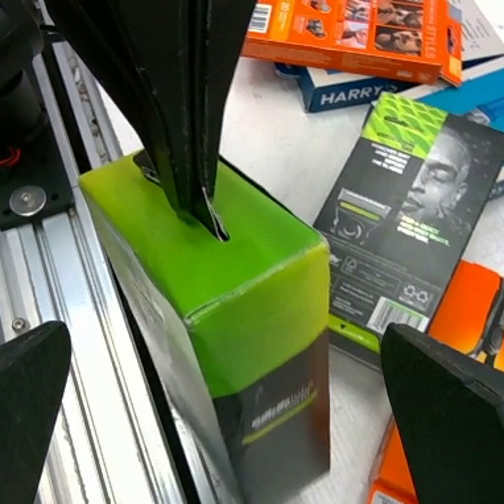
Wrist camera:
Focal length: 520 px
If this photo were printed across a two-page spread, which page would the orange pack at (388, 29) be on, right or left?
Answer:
right
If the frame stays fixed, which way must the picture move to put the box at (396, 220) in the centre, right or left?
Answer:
left
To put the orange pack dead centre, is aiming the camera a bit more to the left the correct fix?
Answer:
no
